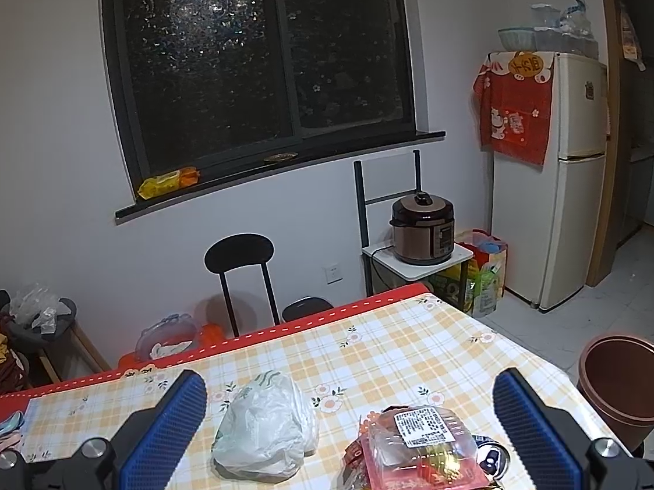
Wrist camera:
Which would less easily pass through a narrow gap, the red cloth seen at 513,83 or the white plastic bag seen at 268,430?
The red cloth
Suppose you stand behind the camera facing the same way. Which shoulder, left or right, is the white fridge seen at 546,209 closer to?
Right
Suppose you set the brown pressure cooker and the white plastic bag seen at 268,430 one over the other. Which one could fully conceal the other beneath it, the brown pressure cooker or the white plastic bag seen at 268,430?
The brown pressure cooker
Turning the picture 90 degrees anticlockwise into portrait, which half would hold the red cloth seen at 513,83, the top or bottom?
Top
Which direction, left or right, would a camera pan that heads toward the red cloth seen at 513,83?
Right
